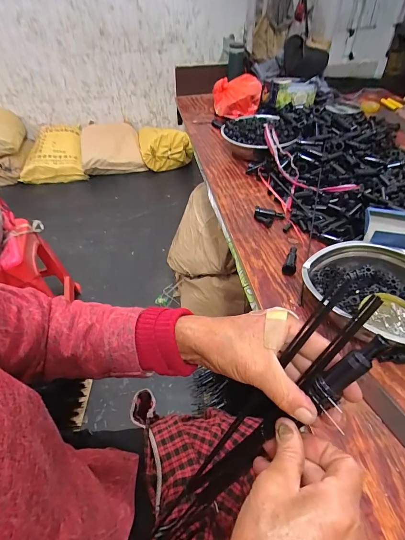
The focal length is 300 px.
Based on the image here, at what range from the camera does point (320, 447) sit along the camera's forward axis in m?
0.25

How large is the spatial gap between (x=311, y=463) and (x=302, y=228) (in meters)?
0.48

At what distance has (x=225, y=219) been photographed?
680 millimetres

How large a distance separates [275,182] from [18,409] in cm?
71.3

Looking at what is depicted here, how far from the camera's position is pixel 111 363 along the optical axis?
31.6 cm

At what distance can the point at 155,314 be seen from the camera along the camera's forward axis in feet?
0.98

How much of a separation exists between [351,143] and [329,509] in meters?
0.87

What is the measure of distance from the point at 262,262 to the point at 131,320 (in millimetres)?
333

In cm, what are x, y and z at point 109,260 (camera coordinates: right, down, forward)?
(-61.7, -6.5, 196.5)

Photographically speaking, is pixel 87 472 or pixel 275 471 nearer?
pixel 275 471

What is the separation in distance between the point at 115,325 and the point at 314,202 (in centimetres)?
55.6

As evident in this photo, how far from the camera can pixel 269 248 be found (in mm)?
604

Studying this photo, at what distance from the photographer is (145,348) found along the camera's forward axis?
293mm

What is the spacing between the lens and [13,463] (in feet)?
0.62

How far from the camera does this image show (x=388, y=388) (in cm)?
40.0

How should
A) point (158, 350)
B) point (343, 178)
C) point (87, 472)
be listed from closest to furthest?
1. point (158, 350)
2. point (87, 472)
3. point (343, 178)

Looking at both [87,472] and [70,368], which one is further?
[87,472]

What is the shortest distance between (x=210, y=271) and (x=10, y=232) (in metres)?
0.76

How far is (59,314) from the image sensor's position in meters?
0.33

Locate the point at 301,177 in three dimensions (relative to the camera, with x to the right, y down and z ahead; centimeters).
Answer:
(25.3, -23.6, 75.4)

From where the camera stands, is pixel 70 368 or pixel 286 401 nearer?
pixel 286 401

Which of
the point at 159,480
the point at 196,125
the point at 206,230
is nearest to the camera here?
the point at 159,480

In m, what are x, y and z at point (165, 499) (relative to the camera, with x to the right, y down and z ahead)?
(-0.054, 0.336, 0.434)
